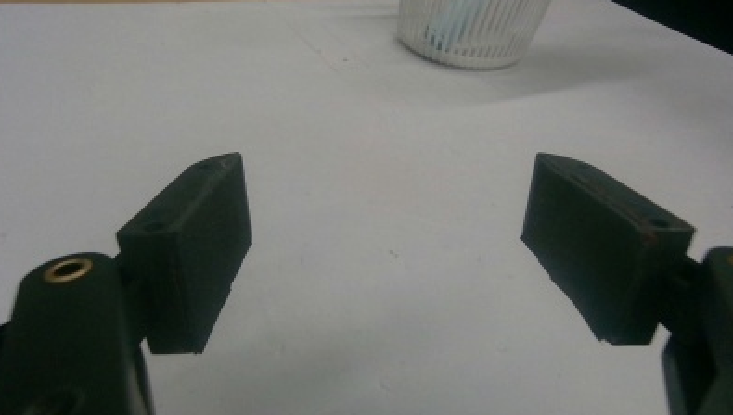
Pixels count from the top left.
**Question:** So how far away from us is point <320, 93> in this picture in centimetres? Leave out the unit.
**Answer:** 28.1

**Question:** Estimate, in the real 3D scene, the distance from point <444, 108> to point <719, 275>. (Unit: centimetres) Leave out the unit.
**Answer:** 24.5

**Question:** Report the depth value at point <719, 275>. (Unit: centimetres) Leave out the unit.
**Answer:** 6.6

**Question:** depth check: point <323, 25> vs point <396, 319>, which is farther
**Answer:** point <323, 25>

